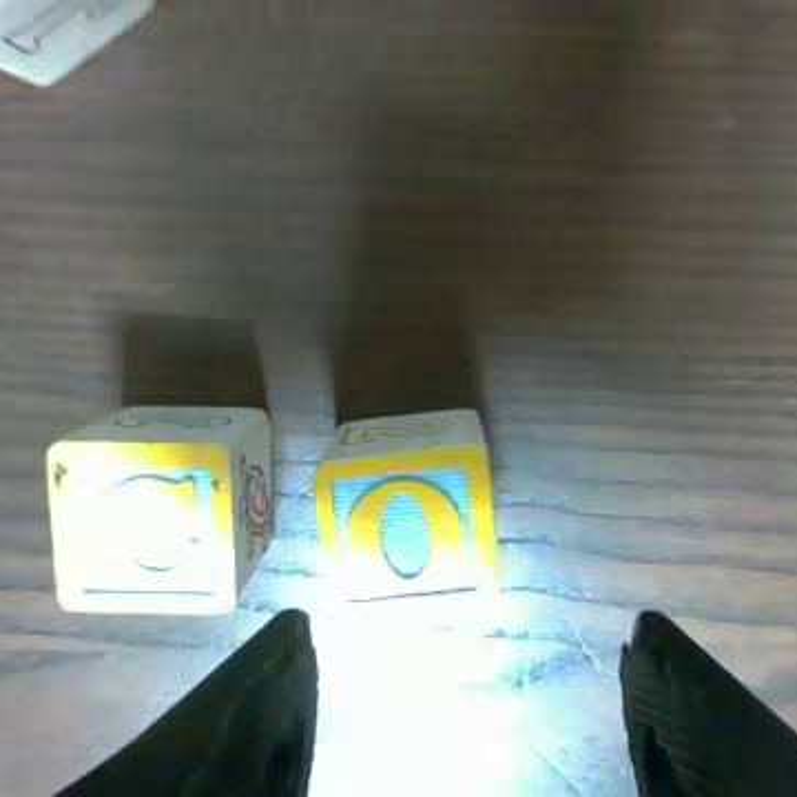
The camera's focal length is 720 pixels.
Depth-wise, along the approach, the cube at (160,474) lies in front of the fingers by 2.9 cm.
Lining up the fingers on the cube at (160,474) means moving them 4.8 cm left and 1.0 cm up.
